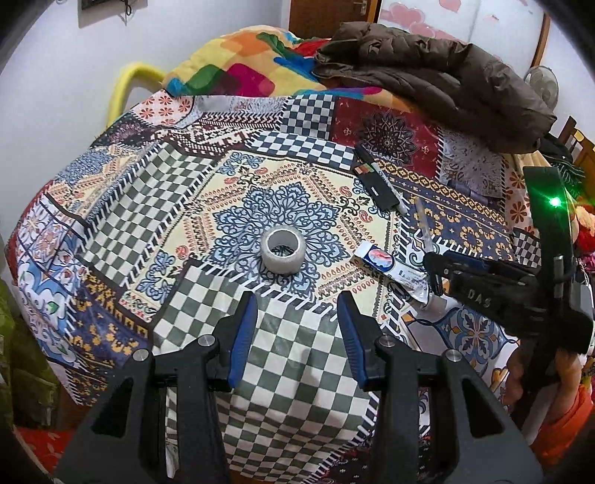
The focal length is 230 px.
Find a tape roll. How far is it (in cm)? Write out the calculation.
Location: (283, 237)
Edges: (283, 225), (283, 274)
Apparent size = 274 - 225 = 49 px
Physical size ≈ 4.1 cm
Depth = focal length * physical size / apparent size = 230 * 4.1 / 49 = 19.2 cm
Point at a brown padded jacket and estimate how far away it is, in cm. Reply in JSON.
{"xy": [457, 99], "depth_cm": 26.6}
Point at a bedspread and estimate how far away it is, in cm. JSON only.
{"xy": [133, 251], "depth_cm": 19.8}
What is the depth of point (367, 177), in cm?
26.5
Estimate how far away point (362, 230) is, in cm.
22.9
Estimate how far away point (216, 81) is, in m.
0.43
